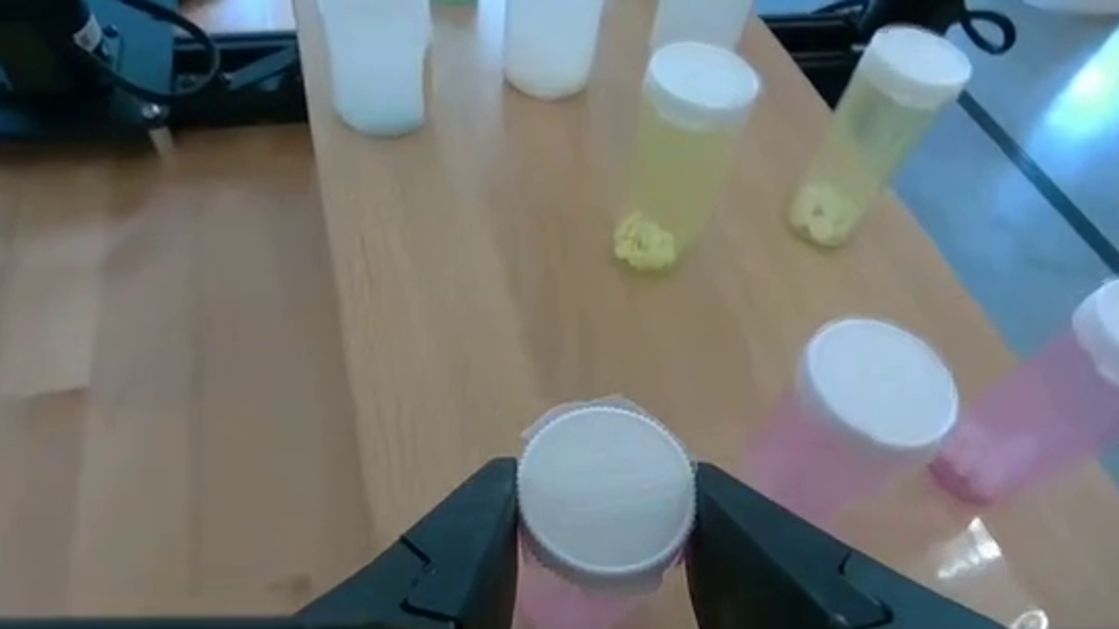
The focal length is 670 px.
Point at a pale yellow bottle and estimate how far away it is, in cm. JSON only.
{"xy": [910, 75], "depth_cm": 17.3}
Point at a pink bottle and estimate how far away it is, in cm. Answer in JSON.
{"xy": [860, 422], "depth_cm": 11.0}
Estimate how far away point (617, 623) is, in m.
0.146
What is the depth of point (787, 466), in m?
0.130
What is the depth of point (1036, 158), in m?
1.944
